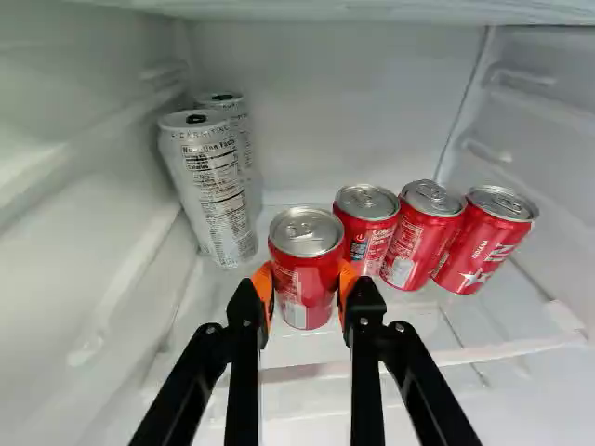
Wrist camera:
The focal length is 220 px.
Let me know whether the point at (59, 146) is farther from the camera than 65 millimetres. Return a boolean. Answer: True
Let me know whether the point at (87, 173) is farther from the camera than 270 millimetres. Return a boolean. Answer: False
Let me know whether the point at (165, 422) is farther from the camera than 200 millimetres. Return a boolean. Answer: False
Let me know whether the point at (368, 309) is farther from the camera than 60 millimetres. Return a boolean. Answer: True
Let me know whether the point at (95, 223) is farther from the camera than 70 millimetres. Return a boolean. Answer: True
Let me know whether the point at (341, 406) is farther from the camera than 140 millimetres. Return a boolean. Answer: True
